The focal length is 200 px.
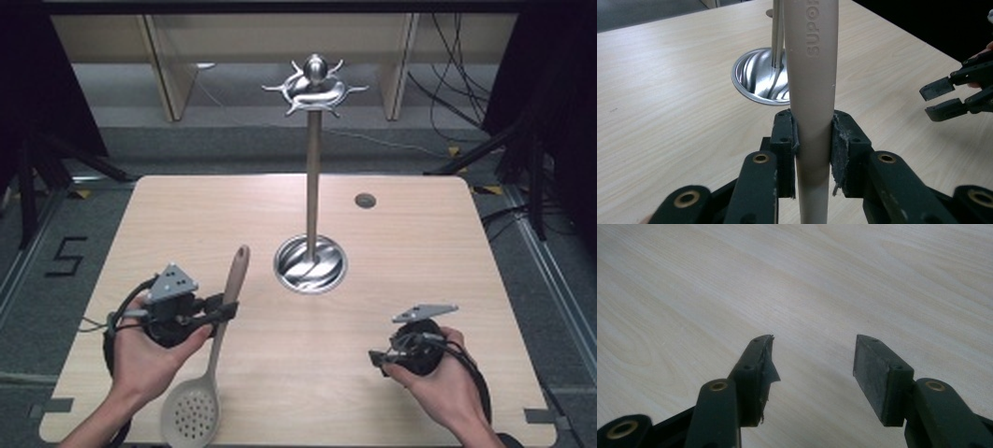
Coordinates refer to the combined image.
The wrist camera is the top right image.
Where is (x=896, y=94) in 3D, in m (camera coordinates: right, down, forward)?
(0.189, -0.033, 0.377)

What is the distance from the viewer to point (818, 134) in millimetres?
93

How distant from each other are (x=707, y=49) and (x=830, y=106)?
36.5 cm

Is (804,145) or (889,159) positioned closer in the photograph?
(889,159)

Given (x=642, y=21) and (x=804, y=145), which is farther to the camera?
(x=642, y=21)

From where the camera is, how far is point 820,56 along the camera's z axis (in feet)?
0.254

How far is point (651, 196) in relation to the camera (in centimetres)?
21.7

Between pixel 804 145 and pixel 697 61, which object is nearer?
pixel 804 145

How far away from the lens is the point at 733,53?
1.264ft

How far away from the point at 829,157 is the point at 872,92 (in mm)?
301

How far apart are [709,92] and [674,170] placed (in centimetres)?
13.0

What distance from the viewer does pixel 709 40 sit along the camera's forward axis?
0.400m

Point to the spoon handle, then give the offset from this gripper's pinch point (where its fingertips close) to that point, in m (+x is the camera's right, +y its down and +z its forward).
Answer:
(812, 70), offset (-0.003, -0.024, -0.034)

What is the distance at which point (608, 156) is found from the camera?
9.32 inches

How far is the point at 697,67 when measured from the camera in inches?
13.71

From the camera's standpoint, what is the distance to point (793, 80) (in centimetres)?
8.4

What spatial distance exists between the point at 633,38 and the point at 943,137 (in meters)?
0.574

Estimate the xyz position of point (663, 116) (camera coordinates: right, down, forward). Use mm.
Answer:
(-183, 6, 281)
